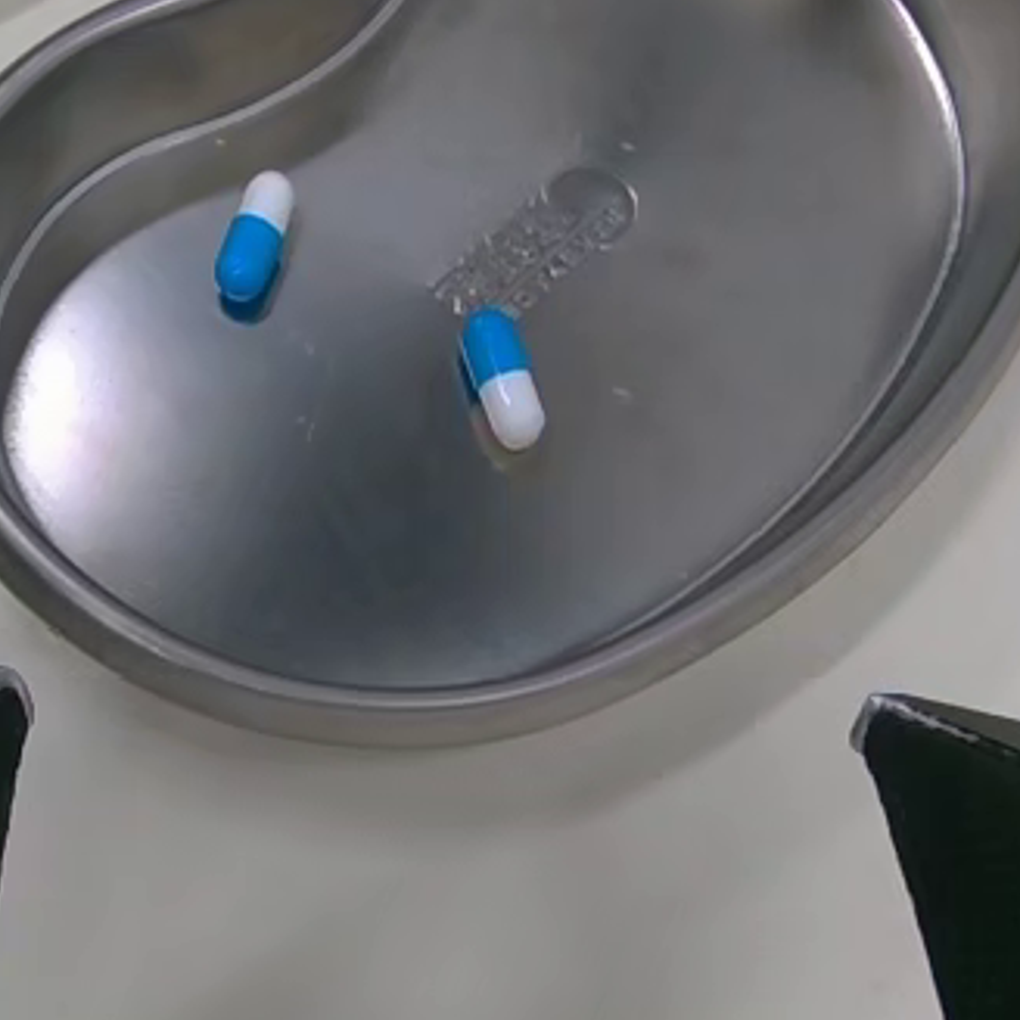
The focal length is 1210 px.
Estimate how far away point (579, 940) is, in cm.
15.1
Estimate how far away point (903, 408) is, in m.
0.161
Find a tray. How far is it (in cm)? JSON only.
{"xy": [741, 132], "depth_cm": 18.6}
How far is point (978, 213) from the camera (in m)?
0.178
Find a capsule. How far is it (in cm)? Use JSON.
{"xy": [492, 340], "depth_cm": 17.1}
